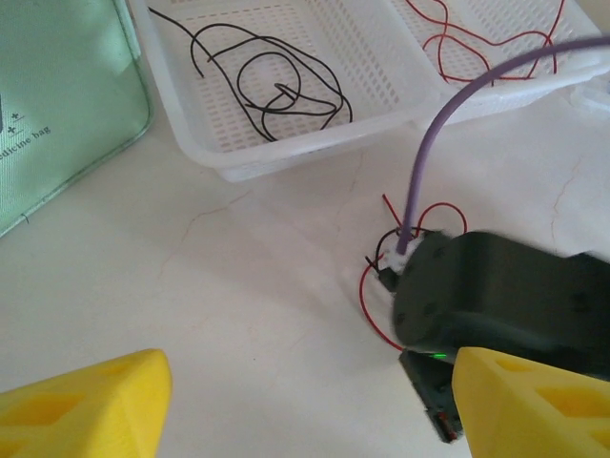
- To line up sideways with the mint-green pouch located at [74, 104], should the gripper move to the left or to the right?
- left
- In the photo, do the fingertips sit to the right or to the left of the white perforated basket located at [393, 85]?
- left
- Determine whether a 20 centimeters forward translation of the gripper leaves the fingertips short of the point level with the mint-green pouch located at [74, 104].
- yes
